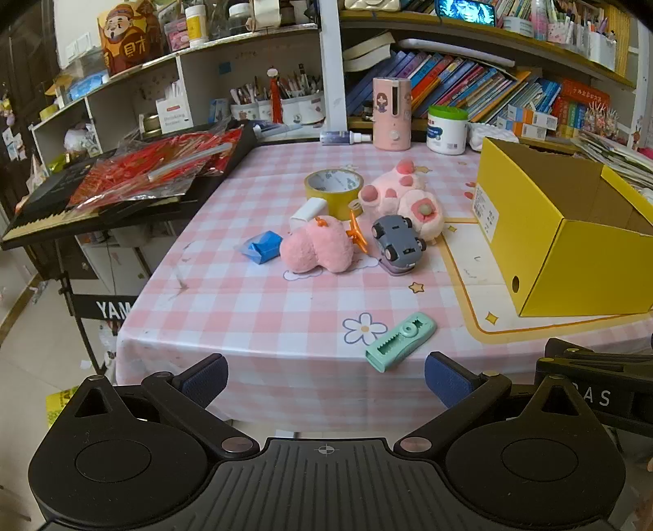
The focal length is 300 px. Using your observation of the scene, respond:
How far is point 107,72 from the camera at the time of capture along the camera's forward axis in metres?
0.568

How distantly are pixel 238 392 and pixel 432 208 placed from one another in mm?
297

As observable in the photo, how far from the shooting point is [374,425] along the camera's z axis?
0.325 meters

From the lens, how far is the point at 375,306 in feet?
0.976

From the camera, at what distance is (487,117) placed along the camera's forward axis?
67.3 centimetres

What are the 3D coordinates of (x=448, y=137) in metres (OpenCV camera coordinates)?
(0.263, -0.316, 0.575)

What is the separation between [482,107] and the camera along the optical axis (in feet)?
2.161

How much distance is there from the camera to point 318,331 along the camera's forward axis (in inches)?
11.03

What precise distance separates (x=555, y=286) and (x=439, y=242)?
164 millimetres

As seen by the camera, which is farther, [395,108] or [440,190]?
[395,108]

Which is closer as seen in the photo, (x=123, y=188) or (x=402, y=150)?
(x=123, y=188)

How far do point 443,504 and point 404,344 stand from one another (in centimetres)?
20.9

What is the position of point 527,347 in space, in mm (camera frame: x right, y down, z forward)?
(191, 63, 244)

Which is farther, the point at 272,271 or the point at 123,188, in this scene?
the point at 123,188

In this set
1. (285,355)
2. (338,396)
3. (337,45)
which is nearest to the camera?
(285,355)

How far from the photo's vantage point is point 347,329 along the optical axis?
0.280 meters

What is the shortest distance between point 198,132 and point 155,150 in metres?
0.118

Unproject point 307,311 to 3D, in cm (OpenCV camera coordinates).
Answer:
(-2.1, 2.9, 29.8)

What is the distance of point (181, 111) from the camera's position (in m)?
0.725

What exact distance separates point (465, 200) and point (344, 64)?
1.511ft

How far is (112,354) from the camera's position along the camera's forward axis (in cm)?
106.7

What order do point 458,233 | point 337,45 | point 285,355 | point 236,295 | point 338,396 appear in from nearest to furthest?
point 285,355, point 338,396, point 236,295, point 458,233, point 337,45

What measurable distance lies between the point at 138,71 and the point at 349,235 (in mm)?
876
